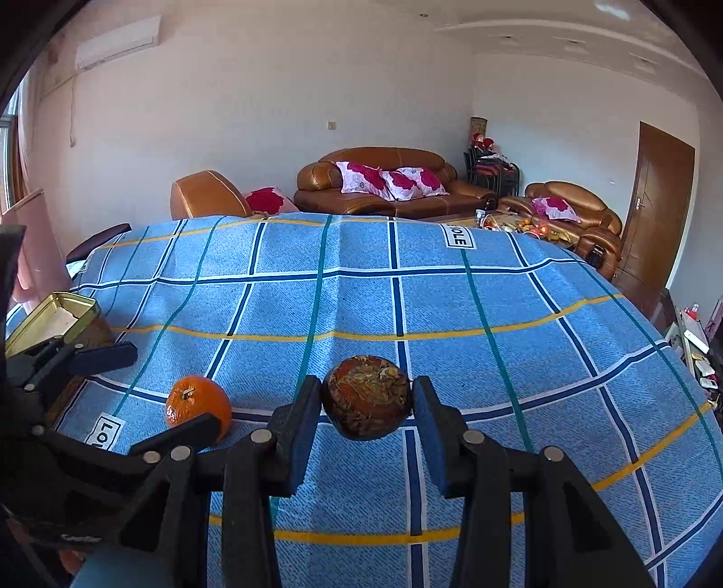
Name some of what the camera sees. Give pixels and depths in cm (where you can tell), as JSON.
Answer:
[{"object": "tangerine", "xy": [197, 405], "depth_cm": 13.4}, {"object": "tin", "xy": [54, 317]}]

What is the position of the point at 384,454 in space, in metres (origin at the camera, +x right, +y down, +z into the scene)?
(0.011, 0.085, 0.149)

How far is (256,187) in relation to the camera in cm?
225.4

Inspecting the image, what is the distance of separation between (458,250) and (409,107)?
11.218 ft

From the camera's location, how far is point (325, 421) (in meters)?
0.163

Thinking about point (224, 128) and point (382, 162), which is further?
point (382, 162)

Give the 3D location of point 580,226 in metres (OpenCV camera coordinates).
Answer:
(2.359, -0.926, 2.255)

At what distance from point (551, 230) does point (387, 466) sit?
2209 mm

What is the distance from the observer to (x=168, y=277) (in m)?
0.286

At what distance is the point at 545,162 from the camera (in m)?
2.771

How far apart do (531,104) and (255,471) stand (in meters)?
4.466

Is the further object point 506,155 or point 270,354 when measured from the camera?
point 506,155

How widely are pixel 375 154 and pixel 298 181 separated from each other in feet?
2.781

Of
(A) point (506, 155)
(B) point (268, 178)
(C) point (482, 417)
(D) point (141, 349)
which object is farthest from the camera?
(A) point (506, 155)

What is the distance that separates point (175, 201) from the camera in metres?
1.182

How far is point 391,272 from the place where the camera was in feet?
0.916

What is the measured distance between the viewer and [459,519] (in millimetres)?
111

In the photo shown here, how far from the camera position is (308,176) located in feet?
7.513
